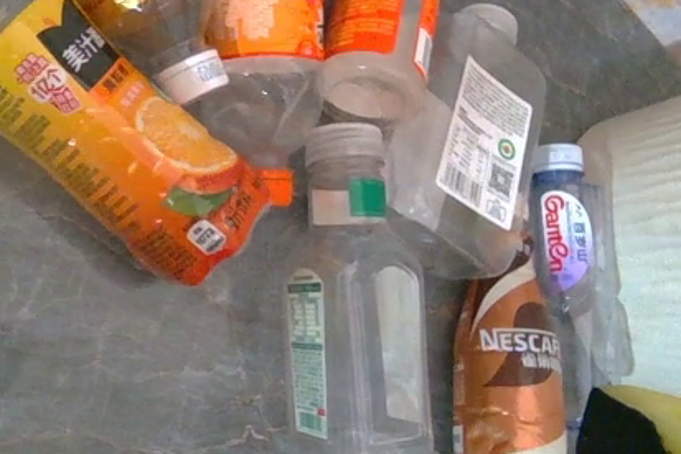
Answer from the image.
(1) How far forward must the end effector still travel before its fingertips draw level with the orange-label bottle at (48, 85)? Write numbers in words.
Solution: six inches
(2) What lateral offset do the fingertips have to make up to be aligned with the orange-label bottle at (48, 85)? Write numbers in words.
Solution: left: three inches
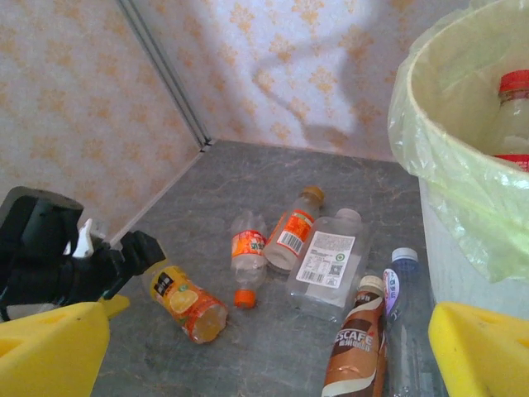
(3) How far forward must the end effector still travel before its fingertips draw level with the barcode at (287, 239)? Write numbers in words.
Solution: thirteen inches
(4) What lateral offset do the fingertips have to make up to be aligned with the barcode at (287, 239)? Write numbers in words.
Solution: right: one inch
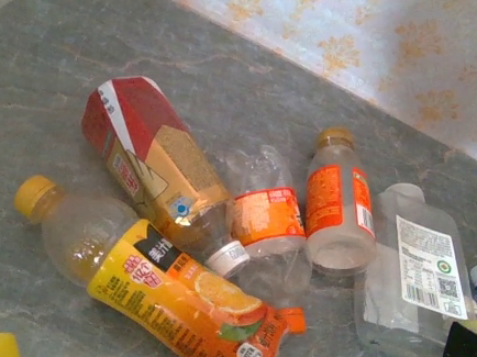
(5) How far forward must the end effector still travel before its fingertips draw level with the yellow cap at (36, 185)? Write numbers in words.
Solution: eight inches
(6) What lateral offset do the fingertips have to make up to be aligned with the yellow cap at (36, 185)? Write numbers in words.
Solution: left: five inches
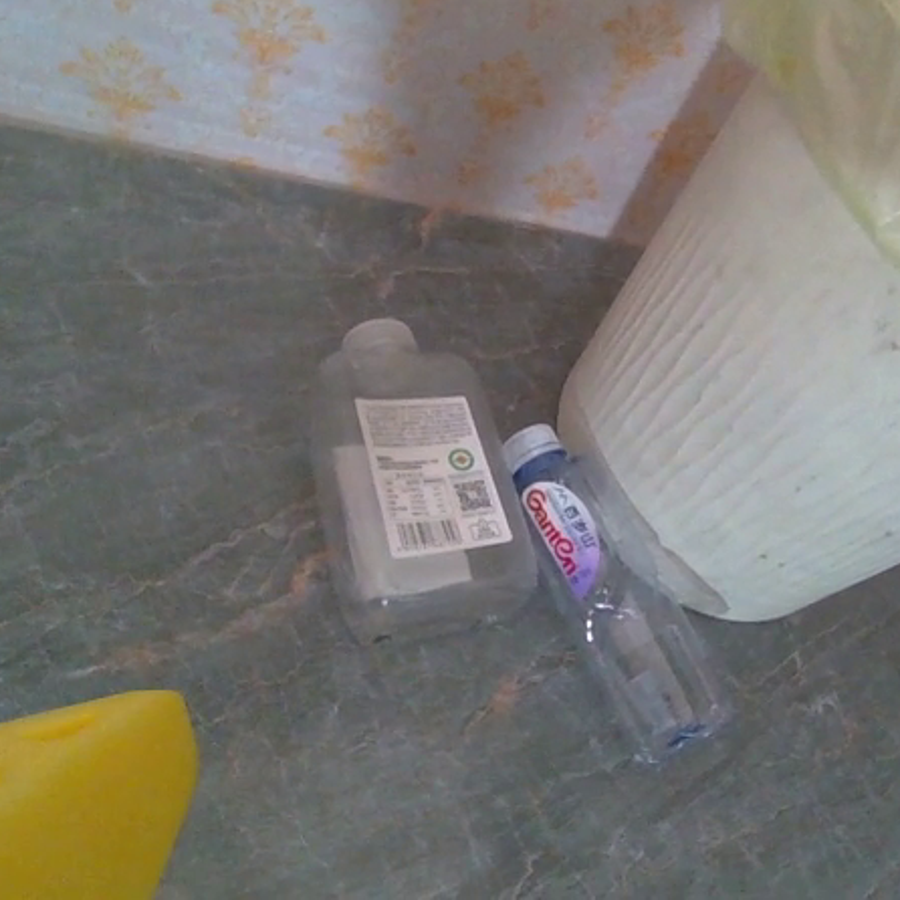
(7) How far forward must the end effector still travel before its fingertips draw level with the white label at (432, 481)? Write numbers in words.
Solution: ten inches
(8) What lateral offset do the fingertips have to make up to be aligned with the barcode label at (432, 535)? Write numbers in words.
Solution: left: three inches
